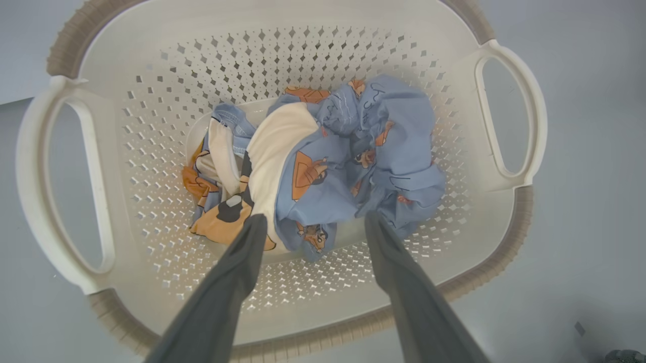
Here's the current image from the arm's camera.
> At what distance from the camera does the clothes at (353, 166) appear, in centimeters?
26.9 cm.
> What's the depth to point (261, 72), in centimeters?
22.9 cm.
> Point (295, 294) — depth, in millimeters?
203 mm.
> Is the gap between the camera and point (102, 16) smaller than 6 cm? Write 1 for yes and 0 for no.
0
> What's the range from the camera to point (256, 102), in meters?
0.265 m.
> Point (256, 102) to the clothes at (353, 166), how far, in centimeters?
12.4 cm.
